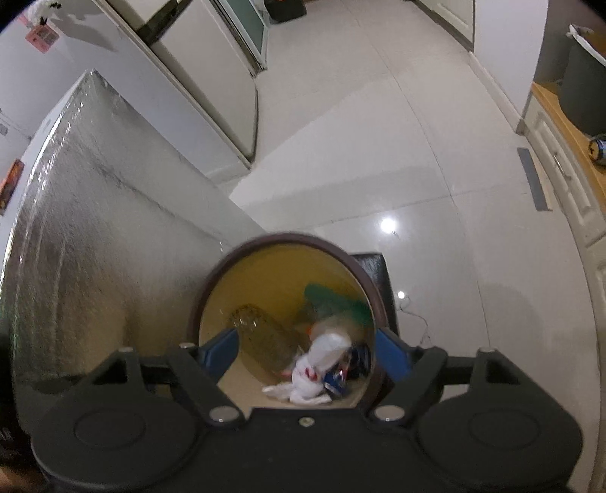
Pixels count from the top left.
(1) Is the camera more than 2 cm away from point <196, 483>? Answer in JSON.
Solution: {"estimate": true}
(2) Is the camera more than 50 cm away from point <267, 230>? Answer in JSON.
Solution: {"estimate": true}
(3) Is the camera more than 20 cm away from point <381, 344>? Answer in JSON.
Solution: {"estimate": false}
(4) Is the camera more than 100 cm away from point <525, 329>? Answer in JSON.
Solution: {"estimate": false}
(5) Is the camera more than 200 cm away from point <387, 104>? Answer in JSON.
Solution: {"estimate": false}
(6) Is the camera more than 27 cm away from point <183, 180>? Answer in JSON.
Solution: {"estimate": true}
